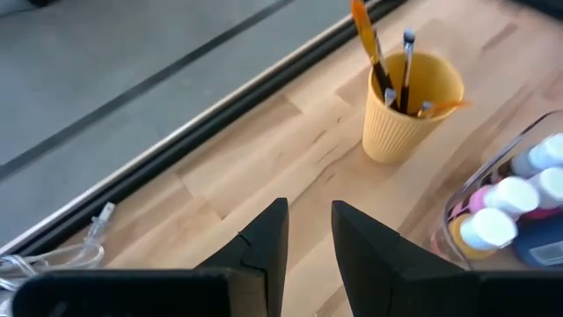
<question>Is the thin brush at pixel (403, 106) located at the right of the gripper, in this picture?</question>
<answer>Yep</answer>
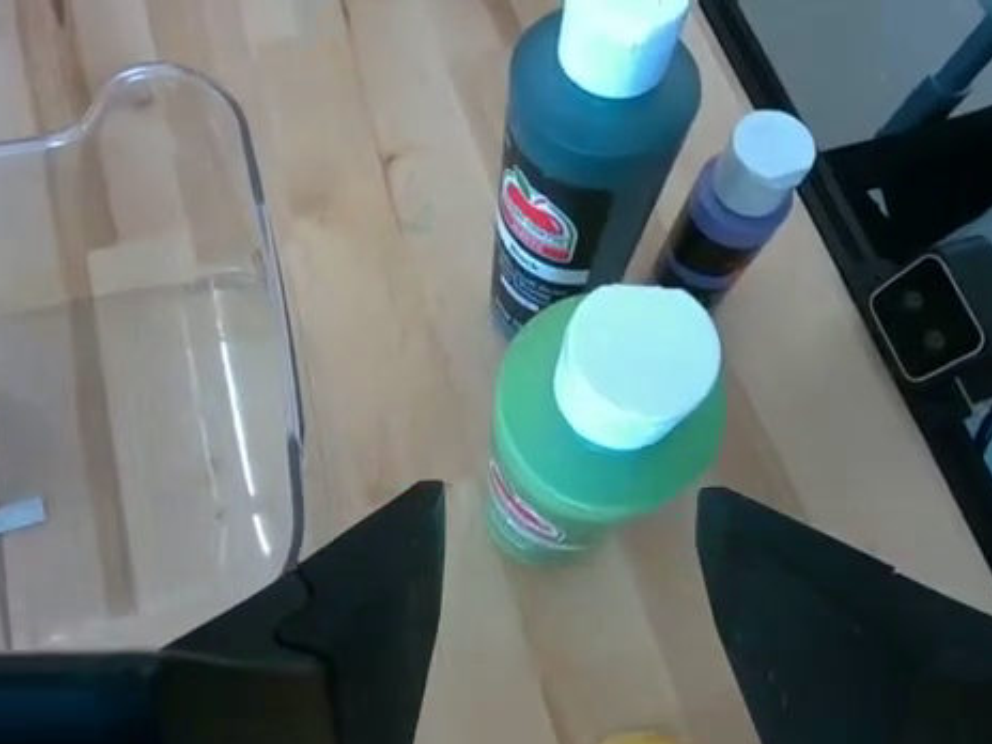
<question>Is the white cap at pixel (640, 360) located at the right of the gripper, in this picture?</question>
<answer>Yep</answer>
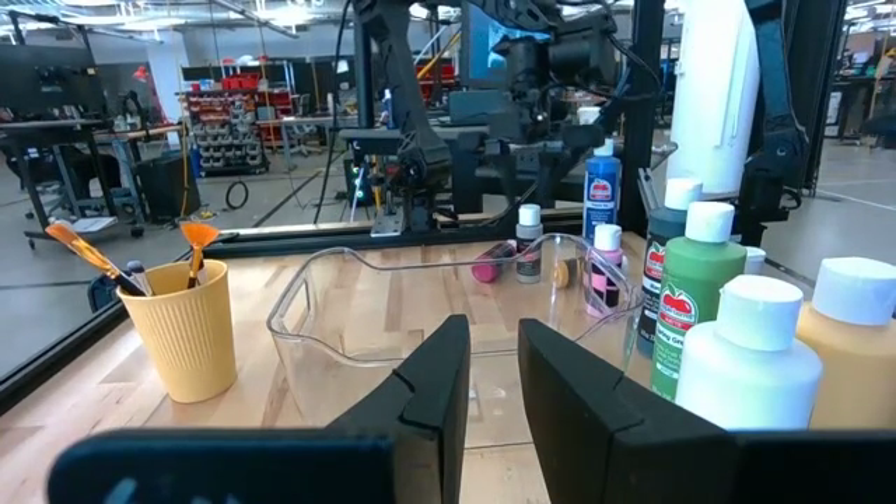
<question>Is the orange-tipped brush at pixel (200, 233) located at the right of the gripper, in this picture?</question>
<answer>Nope</answer>
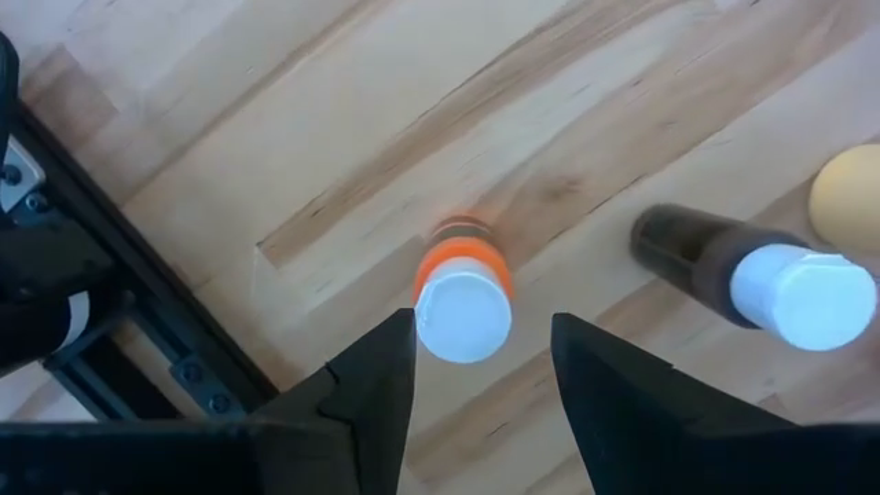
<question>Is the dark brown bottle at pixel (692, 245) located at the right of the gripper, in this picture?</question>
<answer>Yep</answer>
